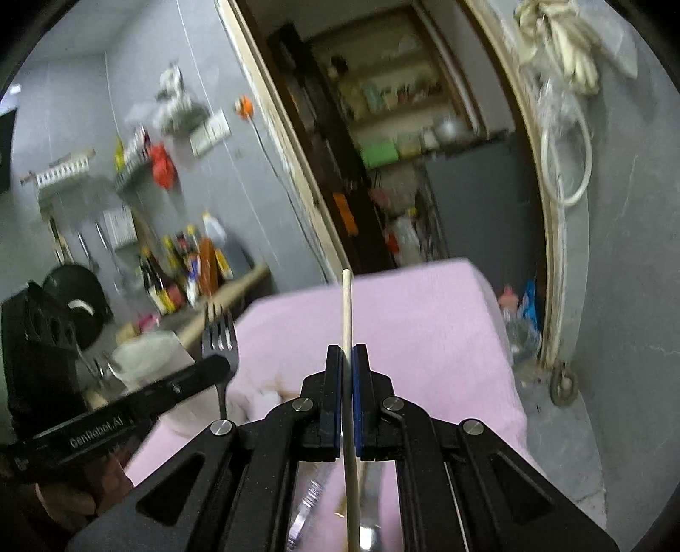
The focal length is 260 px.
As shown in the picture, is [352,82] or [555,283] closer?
[555,283]

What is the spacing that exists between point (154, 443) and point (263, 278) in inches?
27.44

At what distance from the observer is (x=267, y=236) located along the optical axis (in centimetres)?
82.2

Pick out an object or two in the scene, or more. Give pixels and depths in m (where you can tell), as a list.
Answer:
- wooden shelf [230, 292]: 0.744 m
- spoon [367, 530]
- wooden chopstick [347, 309]

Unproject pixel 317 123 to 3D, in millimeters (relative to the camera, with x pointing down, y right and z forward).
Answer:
(-973, -146, 1339)

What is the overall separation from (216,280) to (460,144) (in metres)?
1.085

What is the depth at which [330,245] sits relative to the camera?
801 millimetres

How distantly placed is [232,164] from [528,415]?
1.365 m

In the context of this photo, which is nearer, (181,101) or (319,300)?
(319,300)

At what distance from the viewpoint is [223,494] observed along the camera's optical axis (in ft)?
0.142

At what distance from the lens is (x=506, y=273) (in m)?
1.051

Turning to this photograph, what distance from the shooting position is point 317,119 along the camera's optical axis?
132.6 centimetres

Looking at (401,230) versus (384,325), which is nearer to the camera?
(384,325)

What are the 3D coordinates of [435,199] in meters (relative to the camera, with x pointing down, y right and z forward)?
(-0.349, 0.376, 0.962)

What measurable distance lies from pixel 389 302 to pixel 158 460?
16.34 inches

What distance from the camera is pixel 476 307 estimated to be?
11.85 inches

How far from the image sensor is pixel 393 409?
0.238ft

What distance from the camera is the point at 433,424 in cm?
6.6
